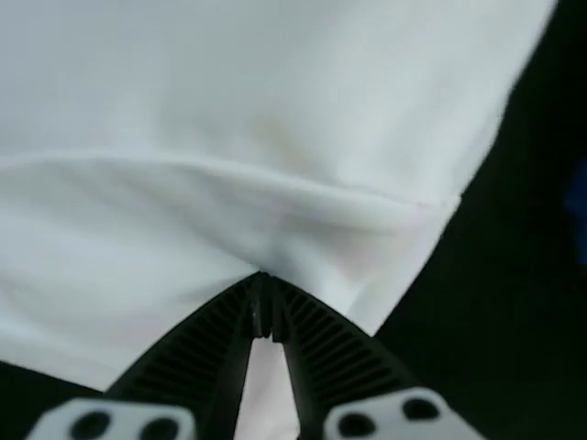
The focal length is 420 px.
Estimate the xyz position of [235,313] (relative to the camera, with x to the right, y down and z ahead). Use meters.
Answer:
(-0.015, 0.028, 0.118)

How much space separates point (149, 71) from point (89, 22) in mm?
17

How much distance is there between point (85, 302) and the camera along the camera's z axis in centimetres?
13.8

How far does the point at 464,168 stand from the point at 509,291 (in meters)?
0.044

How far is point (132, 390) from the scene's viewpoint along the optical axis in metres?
0.095

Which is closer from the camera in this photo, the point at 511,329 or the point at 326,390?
the point at 326,390

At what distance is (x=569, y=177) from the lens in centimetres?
11.3

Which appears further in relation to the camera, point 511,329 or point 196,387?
point 511,329

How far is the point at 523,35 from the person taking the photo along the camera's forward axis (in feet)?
0.330

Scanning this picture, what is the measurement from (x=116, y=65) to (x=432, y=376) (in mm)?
137

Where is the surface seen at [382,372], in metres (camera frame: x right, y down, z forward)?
(0.022, 0.038, 0.099)

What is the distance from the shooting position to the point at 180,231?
0.434 feet

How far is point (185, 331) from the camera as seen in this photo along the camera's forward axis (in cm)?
10.9

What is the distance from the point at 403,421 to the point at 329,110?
0.074 metres

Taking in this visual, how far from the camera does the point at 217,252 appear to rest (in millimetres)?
137

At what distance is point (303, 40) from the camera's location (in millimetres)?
103

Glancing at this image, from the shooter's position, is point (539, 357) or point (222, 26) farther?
point (539, 357)

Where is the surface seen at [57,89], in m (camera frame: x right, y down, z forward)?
(-0.060, -0.032, 0.109)

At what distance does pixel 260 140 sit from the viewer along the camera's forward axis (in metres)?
0.117

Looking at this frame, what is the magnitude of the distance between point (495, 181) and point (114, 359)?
0.452ft
